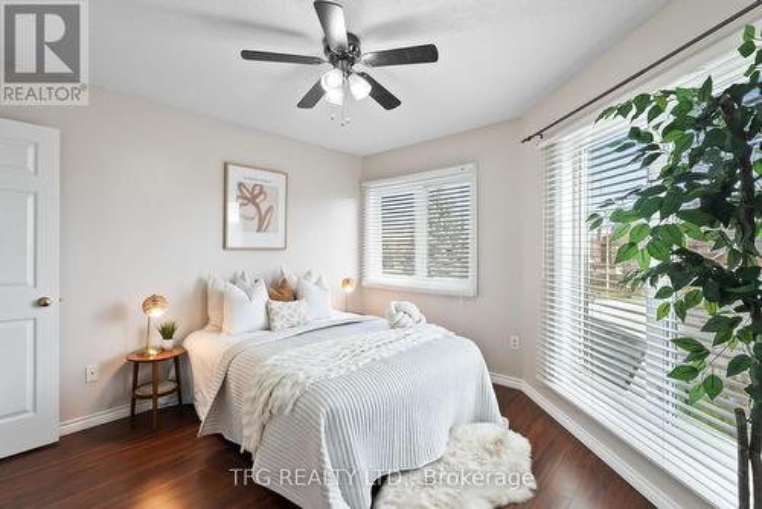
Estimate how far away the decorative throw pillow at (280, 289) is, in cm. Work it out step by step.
Edges: (268, 292), (295, 292)
Physical size ≈ 27.3 cm
Apparent size = 295 − 268 = 27 px
Focal length ≈ 340 px
Distance from the camera = focal length × physical size / apparent size = 340 × 27.3 / 27 = 343.8 cm
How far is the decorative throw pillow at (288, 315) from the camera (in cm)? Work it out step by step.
Edges: (267, 315), (309, 315)
Physical size ≈ 36.9 cm
Apparent size = 309 − 267 = 42 px
Distance from the camera = focal length × physical size / apparent size = 340 × 36.9 / 42 = 298.7 cm
